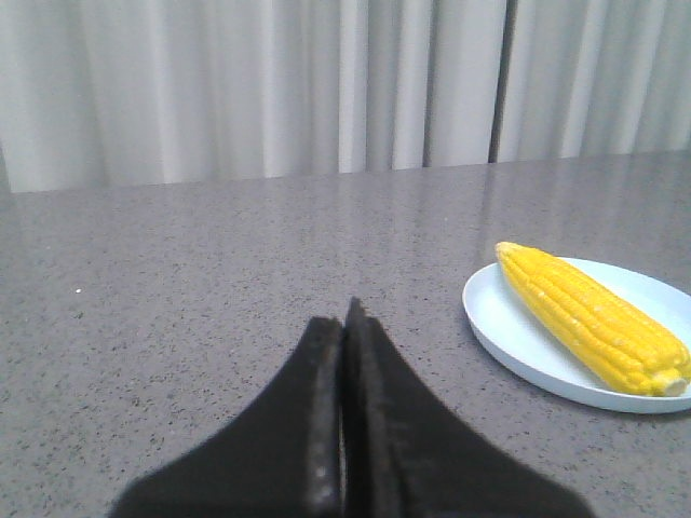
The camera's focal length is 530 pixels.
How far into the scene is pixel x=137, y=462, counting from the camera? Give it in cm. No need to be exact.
28 cm
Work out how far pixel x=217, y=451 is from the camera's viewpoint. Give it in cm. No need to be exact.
7 cm
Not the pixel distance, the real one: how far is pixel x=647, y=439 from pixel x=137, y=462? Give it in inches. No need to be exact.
11 in
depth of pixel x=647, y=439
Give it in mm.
305 mm
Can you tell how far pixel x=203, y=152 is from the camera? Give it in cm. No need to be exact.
73 cm
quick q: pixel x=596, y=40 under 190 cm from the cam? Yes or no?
Yes
